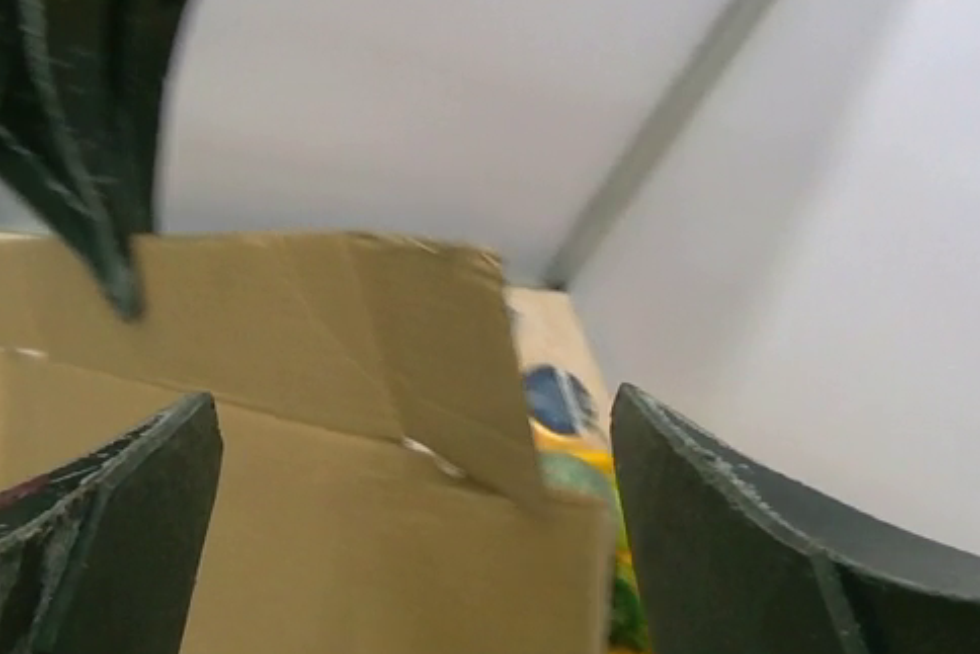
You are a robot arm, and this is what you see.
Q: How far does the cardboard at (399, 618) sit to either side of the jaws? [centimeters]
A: left 0.6 cm
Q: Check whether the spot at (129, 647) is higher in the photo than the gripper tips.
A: no
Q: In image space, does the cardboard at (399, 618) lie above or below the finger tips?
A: below
